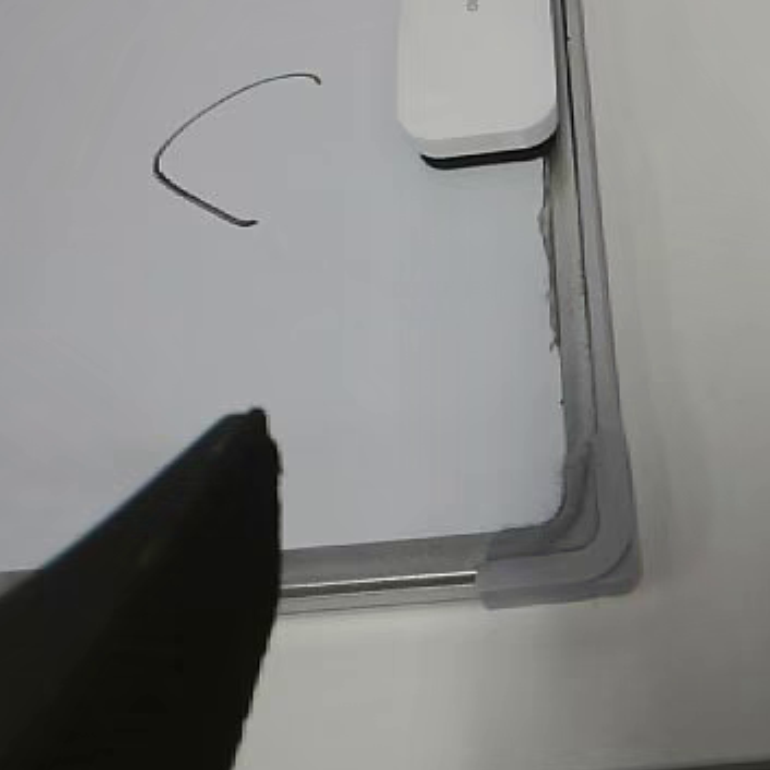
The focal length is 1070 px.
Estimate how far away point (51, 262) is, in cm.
41.9
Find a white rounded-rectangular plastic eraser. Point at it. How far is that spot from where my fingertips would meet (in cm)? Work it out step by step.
Where the fingertips would meet: pixel (526, 479), depth ≈ 12.1 cm
White rounded-rectangular plastic eraser: pixel (476, 64), depth ≈ 42.5 cm
Ahead = object depth − fingertip depth = 42.5 − 12.1 = 30.4 cm
Right of the fingertips ≈ -2.3 cm
Down from the fingertips ≈ -10.1 cm
Total distance = √(ahead² + right² + down²) = √(30.4² + (-2.3)² + (-10.1)²) = 32.1 cm
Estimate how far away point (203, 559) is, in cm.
9.6
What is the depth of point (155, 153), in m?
0.447
